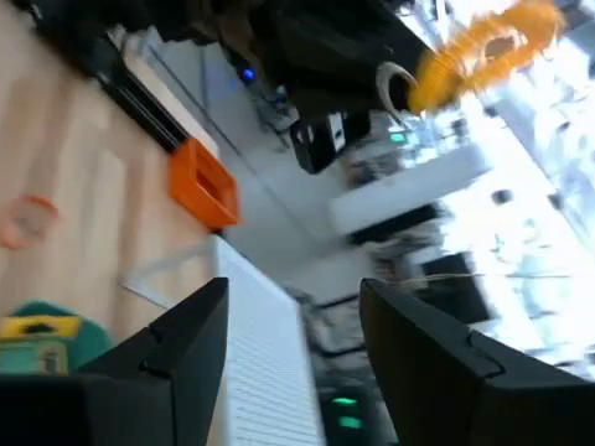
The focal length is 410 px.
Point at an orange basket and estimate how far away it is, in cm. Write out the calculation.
Position in the image: (195, 196)
Edges: (173, 157), (237, 222)
Size in pixels = √((237 − 173)² + (222 − 157)²) = 91 px
Real size ≈ 16.0 cm
Distance from the camera = focal length × real size / size in pixels = 410 × 16.0 / 91 = 72.1 cm
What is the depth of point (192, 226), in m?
0.693
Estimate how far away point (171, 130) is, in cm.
71.7
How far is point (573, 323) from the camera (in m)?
3.539
